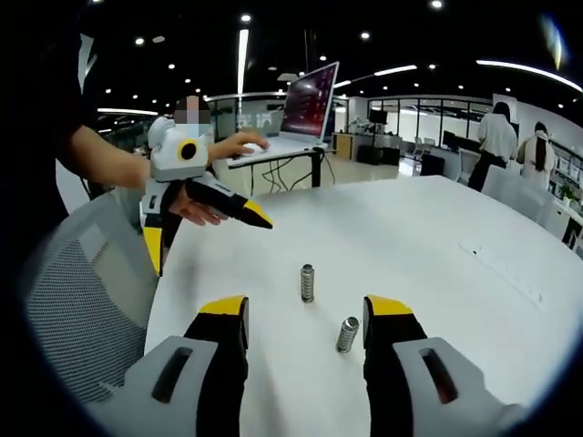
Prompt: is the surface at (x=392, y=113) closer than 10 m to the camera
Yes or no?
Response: Yes

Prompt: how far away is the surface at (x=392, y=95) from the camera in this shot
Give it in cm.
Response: ~478.2 cm

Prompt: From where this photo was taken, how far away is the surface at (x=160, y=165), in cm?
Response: ~18.5 cm

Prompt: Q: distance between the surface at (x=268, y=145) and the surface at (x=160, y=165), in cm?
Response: ~34.2 cm

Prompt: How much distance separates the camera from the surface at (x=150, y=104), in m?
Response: ~3.701 m

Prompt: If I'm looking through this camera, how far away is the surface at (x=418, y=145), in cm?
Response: ~442.7 cm

